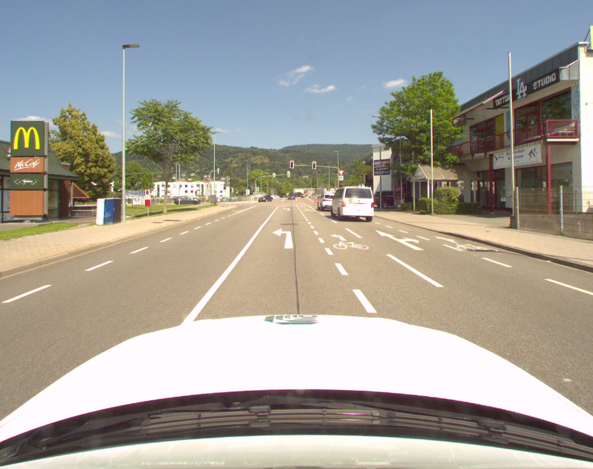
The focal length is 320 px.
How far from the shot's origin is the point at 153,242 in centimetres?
1057

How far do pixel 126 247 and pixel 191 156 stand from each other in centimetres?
1525

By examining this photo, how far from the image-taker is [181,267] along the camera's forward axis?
697 cm

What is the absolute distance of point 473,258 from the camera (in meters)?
8.05

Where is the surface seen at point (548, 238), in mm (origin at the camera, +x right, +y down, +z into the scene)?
(7979, 72, 10656)

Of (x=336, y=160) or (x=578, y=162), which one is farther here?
(x=336, y=160)

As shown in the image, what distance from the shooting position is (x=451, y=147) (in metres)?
25.2

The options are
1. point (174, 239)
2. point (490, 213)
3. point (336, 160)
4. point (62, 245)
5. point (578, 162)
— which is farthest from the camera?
point (336, 160)

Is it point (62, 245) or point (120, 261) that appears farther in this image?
point (62, 245)

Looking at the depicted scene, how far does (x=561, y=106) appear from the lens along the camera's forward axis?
2152cm

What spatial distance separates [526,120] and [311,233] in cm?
1858

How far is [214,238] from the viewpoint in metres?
11.4

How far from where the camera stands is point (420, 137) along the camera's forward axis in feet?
78.4

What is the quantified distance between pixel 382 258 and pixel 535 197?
28.5 ft

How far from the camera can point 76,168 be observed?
120ft

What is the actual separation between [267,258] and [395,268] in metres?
2.85

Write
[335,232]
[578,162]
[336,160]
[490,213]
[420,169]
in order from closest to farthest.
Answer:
[335,232] → [578,162] → [490,213] → [420,169] → [336,160]

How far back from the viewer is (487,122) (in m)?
26.4

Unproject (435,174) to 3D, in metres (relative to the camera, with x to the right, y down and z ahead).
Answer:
(9.97, -4.33, 23.37)

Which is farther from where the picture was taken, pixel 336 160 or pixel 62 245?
pixel 336 160

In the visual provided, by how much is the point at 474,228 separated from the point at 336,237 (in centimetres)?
672

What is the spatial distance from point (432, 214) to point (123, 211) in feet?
61.2

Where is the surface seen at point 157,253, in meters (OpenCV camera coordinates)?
(-3.67, 0.46, 8.57)
